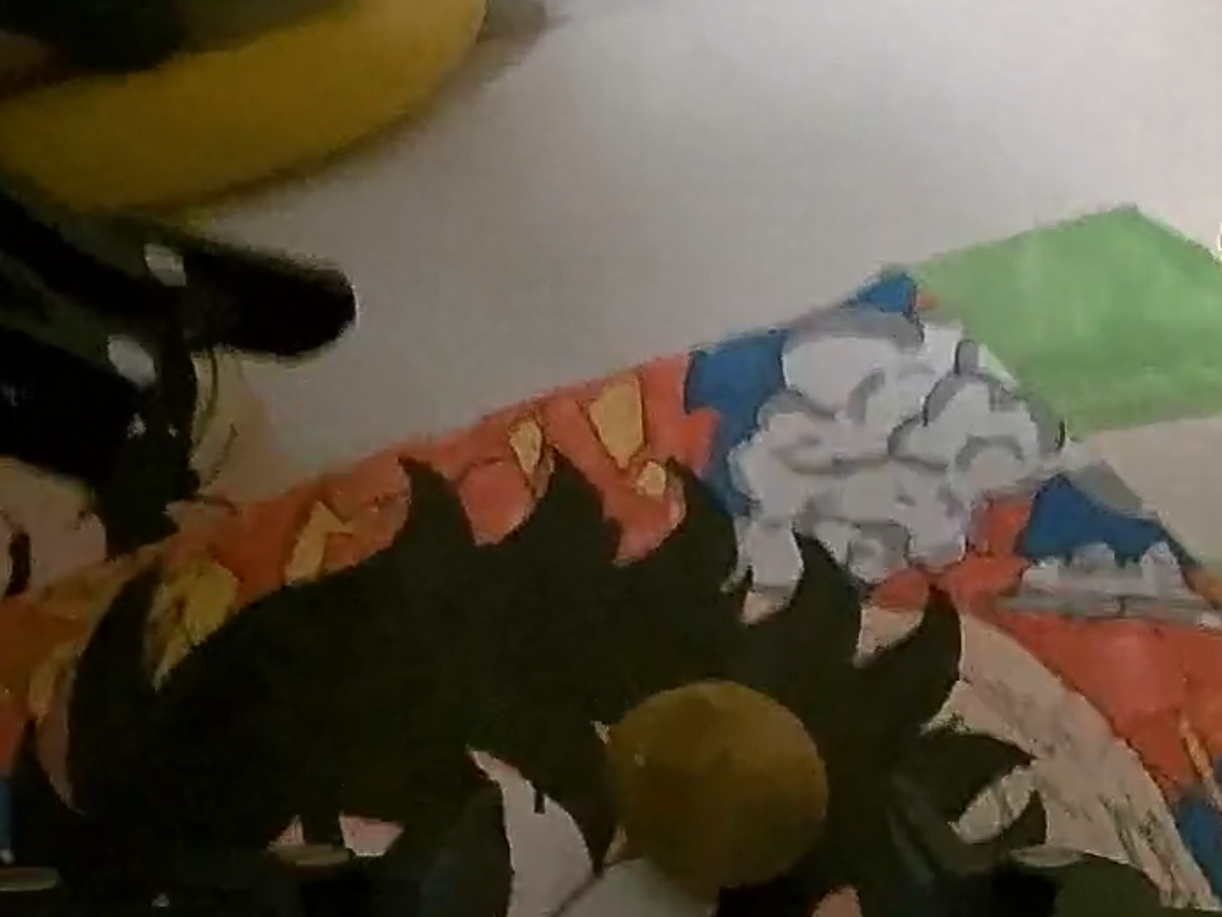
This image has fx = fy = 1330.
With the gripper fingers opening to 5 cm, is the small round brown-green fruit seen at [716, 778] too wide to fit between them? Answer: no
Should the banana go left or right if it is to be horizontally centred in this photo? Answer: right
Tell me whether the small round brown-green fruit seen at [716, 778] needs to go down or up in the image to reach the banana. Answer: up
which direction does the banana need to be dragged to reach the small round brown-green fruit seen at [716, 778], right or left? Answer: right
Compared with the banana, is the small round brown-green fruit seen at [716, 778] farther from the camera or closer to it? Answer: closer
